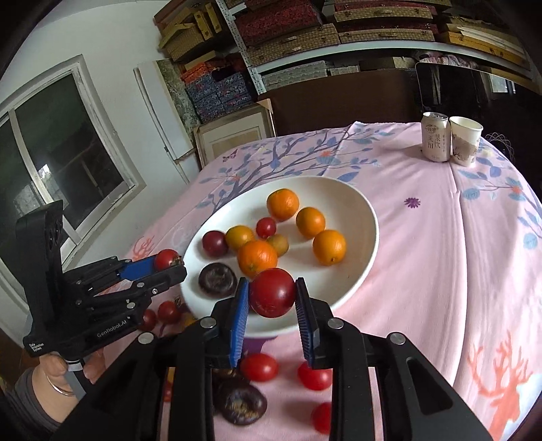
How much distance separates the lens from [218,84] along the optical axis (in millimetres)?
1190

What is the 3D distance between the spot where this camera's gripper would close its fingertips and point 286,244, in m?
0.126

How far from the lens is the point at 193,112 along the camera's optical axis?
1.401m

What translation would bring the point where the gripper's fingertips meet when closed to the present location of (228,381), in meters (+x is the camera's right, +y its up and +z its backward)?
(-0.040, -0.093, -0.015)

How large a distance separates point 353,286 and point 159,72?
1751mm

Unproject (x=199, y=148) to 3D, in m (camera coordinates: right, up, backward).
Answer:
(-0.561, 0.627, -1.432)

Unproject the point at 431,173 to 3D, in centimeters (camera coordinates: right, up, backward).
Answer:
(28.2, 10.3, -28.2)

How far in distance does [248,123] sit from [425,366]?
1.369 metres

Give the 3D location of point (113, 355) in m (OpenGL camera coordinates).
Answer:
(-0.249, -0.195, -0.210)

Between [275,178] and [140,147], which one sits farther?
[140,147]

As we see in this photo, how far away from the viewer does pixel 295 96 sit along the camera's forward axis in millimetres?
1029

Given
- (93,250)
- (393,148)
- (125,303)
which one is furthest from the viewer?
(93,250)

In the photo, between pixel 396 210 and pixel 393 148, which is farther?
pixel 393 148

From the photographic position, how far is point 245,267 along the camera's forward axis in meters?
0.222

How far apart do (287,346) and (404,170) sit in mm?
342

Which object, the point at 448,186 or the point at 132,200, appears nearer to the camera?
the point at 448,186

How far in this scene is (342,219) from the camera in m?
0.259

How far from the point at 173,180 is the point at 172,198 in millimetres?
133

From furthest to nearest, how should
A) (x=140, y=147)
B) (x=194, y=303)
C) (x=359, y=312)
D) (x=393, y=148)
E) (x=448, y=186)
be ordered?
1. (x=140, y=147)
2. (x=393, y=148)
3. (x=448, y=186)
4. (x=194, y=303)
5. (x=359, y=312)

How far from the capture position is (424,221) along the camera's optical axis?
8.69 inches

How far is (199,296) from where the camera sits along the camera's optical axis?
0.763 ft

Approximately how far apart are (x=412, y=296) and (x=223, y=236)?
0.243m

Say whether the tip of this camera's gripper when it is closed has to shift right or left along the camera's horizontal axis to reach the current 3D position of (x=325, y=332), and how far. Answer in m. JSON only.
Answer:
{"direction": "right", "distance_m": 0.020}

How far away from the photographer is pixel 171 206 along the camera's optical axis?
51.4 cm

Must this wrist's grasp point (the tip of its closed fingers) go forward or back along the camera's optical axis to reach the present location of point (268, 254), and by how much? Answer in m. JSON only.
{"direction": "forward", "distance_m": 0.091}

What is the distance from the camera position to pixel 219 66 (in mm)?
1206

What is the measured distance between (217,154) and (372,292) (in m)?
1.447
